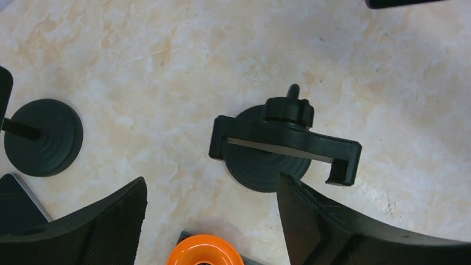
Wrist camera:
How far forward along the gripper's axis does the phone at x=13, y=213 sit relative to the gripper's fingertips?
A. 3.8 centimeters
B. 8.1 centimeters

B.

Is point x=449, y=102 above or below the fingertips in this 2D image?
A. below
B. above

B.

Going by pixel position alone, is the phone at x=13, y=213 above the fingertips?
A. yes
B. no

B.

